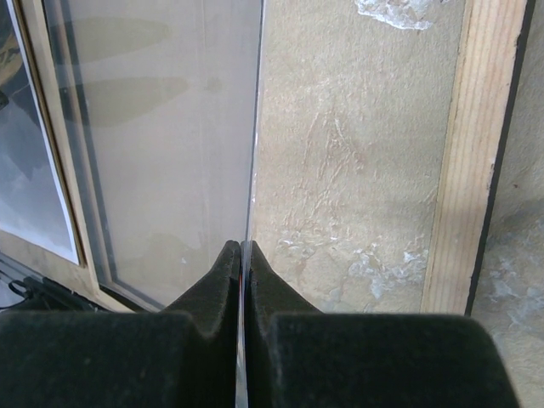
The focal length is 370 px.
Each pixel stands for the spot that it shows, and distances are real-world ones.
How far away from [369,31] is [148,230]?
0.236m

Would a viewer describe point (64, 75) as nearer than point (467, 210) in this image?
No

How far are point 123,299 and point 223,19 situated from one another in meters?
0.290

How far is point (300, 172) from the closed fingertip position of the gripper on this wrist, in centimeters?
7.0

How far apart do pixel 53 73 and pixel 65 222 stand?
168 millimetres

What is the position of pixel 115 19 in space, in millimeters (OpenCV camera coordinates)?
(-115, -135, 262)

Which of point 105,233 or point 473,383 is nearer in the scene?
point 473,383

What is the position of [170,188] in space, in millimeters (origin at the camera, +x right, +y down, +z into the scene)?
(-78, -12, 279)

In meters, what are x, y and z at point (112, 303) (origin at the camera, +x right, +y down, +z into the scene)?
(-0.172, 0.107, 0.383)

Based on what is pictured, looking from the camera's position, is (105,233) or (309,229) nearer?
(309,229)

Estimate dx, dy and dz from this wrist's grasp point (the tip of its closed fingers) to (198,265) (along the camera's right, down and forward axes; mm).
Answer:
(-45, 30, 136)

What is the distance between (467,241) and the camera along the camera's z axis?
159 mm

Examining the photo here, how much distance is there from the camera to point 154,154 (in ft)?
0.918

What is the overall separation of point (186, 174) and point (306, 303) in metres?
0.196

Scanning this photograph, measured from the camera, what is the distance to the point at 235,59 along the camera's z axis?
0.684ft

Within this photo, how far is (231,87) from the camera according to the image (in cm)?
21.5

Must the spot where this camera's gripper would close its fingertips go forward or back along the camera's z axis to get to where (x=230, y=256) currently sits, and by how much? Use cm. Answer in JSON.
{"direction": "back", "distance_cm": 2.9}

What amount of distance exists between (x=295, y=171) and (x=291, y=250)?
4.9 centimetres

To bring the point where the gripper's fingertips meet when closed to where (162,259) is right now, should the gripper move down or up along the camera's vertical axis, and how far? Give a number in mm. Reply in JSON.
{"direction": "down", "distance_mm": 31}

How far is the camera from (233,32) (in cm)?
20.4

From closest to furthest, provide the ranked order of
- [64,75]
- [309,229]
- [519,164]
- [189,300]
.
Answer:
[189,300] → [519,164] → [309,229] → [64,75]

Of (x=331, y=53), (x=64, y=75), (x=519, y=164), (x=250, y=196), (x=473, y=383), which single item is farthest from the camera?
(x=64, y=75)

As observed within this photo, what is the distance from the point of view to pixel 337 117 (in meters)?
0.182

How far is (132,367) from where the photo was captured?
30 millimetres

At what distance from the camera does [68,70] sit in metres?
0.321

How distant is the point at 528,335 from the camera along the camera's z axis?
0.518 ft

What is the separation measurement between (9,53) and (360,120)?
15.99 inches
